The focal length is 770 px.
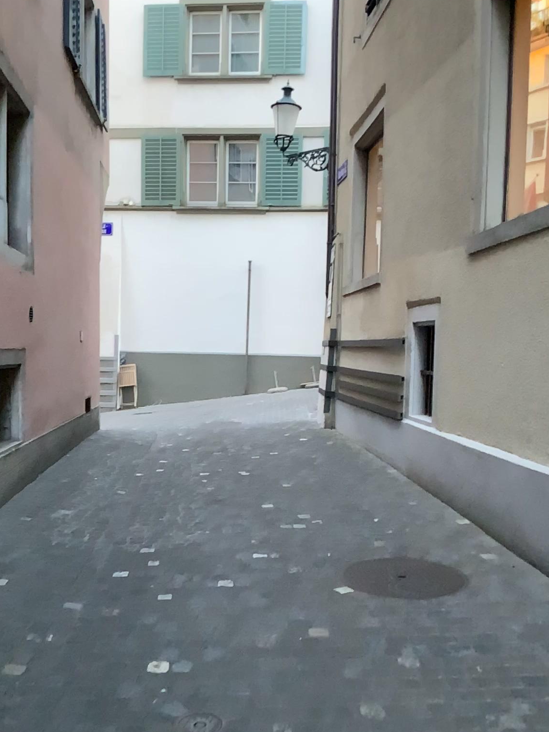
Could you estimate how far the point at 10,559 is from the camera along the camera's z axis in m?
4.45

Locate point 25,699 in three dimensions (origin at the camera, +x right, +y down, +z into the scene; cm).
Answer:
(-95, 127, 284)

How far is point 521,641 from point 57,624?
2133 mm

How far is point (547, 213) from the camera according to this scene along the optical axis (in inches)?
180

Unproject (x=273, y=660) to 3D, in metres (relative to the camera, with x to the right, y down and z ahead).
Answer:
(0.00, 1.25, 3.23)

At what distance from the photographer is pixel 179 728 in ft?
8.76

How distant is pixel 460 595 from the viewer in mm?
3959

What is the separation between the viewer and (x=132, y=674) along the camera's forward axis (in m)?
3.08

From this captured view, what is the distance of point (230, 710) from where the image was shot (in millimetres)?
2802

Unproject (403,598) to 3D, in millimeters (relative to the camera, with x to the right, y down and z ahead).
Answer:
(662, 1200, 3927)

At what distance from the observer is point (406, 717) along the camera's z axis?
9.05 feet

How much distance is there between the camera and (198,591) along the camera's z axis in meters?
4.06

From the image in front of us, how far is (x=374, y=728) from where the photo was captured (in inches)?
106
